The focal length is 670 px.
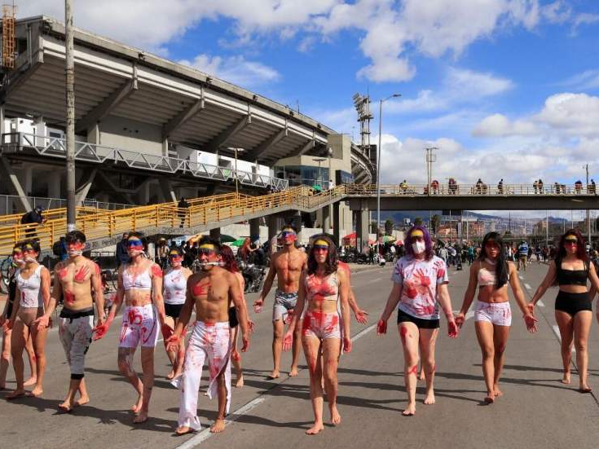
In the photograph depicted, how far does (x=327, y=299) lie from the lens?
6049 mm

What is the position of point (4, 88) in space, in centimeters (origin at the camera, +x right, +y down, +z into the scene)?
(-1618, -746, 3654)

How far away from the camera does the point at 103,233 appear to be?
27380mm

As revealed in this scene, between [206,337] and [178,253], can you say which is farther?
[178,253]

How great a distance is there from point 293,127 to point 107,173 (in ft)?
68.0

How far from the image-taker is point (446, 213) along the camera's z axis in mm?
74277

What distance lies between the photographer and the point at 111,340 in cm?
1235

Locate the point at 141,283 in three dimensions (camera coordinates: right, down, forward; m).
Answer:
(-1.59, 0.59, 6.72)

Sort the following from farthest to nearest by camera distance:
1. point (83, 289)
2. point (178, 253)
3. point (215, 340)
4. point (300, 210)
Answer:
point (300, 210) > point (178, 253) > point (83, 289) > point (215, 340)

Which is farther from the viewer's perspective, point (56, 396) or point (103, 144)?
point (103, 144)

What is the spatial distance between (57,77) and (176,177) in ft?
41.0

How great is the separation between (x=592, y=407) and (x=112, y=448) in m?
4.65

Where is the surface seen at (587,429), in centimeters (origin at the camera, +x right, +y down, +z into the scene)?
(255, 181, 595)

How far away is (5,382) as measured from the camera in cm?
814

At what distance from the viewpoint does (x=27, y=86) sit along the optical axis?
37.1 m

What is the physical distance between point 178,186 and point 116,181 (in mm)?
8581

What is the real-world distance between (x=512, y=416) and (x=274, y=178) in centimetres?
5255

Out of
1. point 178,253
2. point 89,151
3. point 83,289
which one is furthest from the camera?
point 89,151

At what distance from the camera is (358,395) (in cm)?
739

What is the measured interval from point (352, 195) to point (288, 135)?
8.01m

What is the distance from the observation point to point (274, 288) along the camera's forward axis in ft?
80.5

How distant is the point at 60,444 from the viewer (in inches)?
219

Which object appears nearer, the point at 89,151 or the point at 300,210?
the point at 89,151
